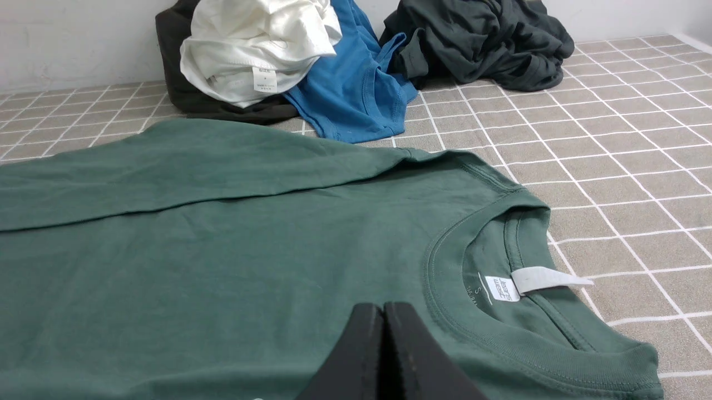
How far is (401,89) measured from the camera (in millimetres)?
582

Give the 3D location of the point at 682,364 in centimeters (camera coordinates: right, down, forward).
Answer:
(18.1, 8.9, 29.0)

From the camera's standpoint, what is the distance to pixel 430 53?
0.608 meters

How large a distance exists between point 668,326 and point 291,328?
0.777ft

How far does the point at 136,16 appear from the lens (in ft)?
2.339

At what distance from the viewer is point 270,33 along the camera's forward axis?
1.907 feet

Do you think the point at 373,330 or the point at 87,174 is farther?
the point at 87,174

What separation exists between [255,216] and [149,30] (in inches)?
17.40

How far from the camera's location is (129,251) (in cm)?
41.0

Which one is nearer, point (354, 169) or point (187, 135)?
point (354, 169)

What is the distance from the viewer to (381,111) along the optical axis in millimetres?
576

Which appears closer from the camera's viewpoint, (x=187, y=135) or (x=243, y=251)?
(x=243, y=251)

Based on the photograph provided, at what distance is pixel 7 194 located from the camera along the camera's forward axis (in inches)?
19.11

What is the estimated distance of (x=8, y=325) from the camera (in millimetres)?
350

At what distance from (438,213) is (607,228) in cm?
13.1

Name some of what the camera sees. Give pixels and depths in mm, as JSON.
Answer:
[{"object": "ribbed neckline", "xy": [445, 278], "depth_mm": 359}, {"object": "white label", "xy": [547, 278], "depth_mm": 353}]

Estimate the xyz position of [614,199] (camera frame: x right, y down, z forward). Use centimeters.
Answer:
(20.8, -0.8, 42.6)

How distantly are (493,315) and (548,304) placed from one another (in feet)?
0.122
